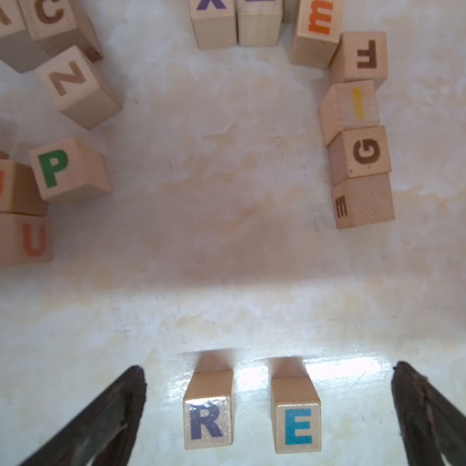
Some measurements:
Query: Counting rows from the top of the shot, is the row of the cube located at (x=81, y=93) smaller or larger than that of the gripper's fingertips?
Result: The row number is smaller for the cube located at (x=81, y=93).
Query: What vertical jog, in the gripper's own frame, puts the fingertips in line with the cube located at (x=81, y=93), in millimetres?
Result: In the tool frame, the vertical correction needed to align with the cube located at (x=81, y=93) is 85 mm up.
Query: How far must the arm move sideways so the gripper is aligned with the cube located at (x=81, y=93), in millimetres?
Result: The TCP must translate sideways to align with the cube located at (x=81, y=93), by 114 mm left.
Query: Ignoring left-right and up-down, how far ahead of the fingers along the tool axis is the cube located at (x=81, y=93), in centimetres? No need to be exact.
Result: The approach-axis offset between the TCP and the cube located at (x=81, y=93) is 12 cm.
